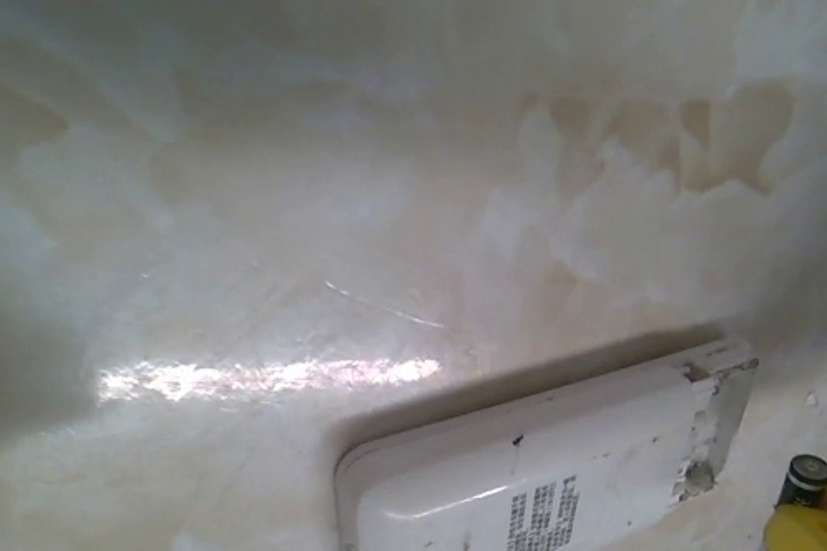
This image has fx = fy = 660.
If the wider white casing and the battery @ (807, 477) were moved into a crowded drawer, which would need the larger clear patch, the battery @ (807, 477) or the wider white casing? the wider white casing
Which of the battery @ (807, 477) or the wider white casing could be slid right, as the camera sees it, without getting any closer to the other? the battery
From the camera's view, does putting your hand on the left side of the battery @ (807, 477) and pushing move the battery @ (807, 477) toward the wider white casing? no
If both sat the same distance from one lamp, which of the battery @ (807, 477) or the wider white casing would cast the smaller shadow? the battery
